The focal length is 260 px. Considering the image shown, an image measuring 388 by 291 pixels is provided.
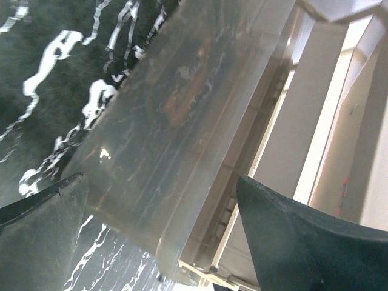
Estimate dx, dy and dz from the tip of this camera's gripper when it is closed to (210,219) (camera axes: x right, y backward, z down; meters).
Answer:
(0.039, -0.190, 0.075)

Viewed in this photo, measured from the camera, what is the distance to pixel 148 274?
51.6 cm

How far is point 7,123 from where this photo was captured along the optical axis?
132 mm

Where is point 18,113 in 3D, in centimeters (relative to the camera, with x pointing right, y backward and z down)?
(-9.8, -13.7, -1.8)

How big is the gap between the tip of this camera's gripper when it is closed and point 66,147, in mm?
83

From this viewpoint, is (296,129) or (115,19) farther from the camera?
(296,129)

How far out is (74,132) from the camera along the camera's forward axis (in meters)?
0.184

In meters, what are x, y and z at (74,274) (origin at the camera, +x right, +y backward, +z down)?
(-0.121, -0.251, 0.131)

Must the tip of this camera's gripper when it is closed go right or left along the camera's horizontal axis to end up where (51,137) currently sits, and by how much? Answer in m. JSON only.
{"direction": "left", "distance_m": 0.076}

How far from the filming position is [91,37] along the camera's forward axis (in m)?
0.170

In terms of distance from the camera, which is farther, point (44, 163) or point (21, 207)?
point (44, 163)

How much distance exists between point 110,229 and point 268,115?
0.944 feet

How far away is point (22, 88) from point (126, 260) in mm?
312

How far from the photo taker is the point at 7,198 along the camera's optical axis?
14.7 centimetres

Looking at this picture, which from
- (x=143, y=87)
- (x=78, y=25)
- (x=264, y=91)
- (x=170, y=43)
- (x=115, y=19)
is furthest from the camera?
(x=264, y=91)

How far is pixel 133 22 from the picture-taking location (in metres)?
0.207

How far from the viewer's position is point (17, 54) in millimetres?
126

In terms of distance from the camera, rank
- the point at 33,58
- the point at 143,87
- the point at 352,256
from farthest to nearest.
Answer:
the point at 143,87 > the point at 33,58 > the point at 352,256

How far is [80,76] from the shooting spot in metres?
0.172

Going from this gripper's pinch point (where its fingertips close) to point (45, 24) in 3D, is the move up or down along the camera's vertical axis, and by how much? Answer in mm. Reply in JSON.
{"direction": "up", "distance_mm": 86}

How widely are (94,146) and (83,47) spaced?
7.5cm

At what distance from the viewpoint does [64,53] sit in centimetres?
15.3

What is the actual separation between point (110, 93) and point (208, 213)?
0.672 ft

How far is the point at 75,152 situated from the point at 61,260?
105 millimetres

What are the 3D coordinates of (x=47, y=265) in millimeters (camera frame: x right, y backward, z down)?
(-54, -90, 44)

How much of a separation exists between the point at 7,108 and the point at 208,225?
265mm

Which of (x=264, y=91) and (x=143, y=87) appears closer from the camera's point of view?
(x=143, y=87)
